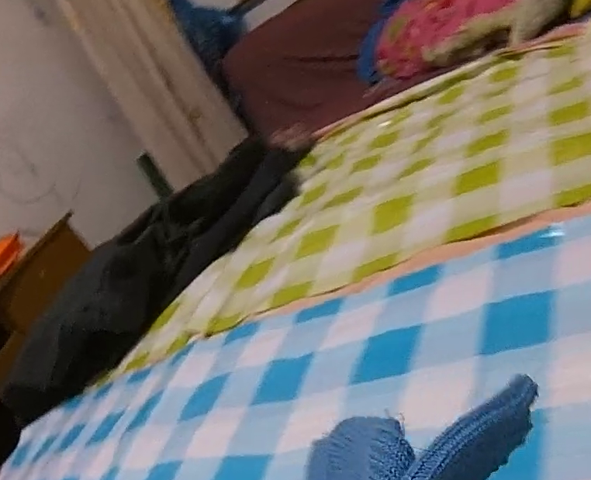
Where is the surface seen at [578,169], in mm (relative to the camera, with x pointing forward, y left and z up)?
(501, -262, 76)

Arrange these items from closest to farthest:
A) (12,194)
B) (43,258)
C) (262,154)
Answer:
(262,154)
(43,258)
(12,194)

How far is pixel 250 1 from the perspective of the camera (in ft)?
7.57

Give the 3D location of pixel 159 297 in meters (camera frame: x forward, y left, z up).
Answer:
(0.946, 0.228, -0.088)

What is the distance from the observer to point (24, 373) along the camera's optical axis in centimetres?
92.8

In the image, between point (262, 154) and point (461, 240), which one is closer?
point (461, 240)

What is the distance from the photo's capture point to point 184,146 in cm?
240.4

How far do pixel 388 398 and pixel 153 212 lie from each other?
820mm

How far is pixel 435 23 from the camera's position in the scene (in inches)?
62.69

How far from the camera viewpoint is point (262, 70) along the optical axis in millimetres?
2303

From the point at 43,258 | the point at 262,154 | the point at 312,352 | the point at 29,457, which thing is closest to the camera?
the point at 312,352

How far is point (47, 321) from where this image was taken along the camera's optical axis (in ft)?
3.07

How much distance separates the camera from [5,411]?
4.161 feet

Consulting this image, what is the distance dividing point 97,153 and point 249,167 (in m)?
1.66

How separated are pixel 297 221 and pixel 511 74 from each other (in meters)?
0.43

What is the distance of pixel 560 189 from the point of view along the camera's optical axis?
48.9cm

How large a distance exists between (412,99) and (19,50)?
1966 millimetres

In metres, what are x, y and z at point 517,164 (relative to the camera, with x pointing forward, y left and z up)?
(0.582, -0.230, 0.087)

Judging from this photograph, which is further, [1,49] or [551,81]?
[1,49]

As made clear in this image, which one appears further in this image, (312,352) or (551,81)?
(551,81)

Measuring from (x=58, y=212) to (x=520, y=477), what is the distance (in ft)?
7.43

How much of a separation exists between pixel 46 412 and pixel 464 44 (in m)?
1.36

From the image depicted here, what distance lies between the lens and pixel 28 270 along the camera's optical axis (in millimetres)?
1504
